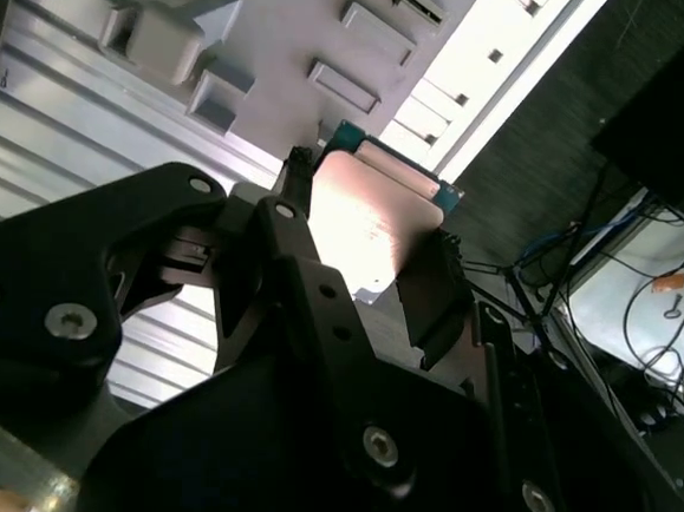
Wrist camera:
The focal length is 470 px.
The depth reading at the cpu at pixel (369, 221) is 15 centimetres.
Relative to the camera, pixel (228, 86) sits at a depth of 33 centimetres.
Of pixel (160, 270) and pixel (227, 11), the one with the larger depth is pixel (227, 11).
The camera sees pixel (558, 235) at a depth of 140 centimetres.
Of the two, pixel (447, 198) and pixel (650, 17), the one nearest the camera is pixel (447, 198).
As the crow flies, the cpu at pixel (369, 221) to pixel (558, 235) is 140 centimetres.
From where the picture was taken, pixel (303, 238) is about 10 centimetres away.
